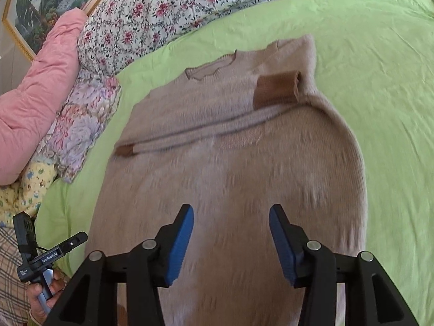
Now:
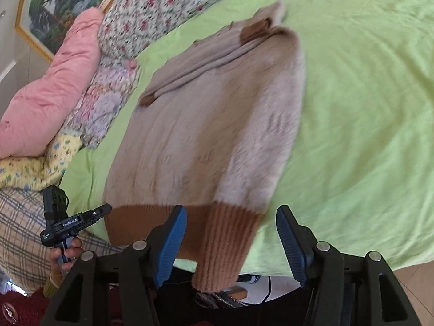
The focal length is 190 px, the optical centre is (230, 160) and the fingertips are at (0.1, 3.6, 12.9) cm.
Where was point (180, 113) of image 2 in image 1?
[168, 199]
